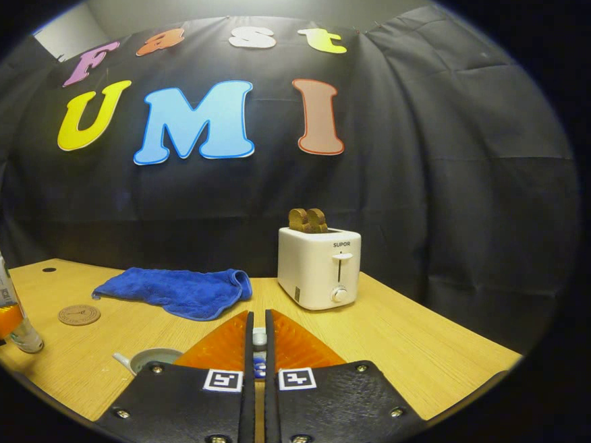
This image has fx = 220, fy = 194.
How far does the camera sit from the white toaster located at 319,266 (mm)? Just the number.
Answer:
372
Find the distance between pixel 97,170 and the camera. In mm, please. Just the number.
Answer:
483
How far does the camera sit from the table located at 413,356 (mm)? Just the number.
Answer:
210
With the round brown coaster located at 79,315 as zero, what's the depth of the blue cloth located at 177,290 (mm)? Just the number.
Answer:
204
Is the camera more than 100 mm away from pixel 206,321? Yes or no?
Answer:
yes
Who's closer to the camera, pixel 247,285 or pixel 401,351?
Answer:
pixel 401,351
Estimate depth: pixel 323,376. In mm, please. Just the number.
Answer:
60
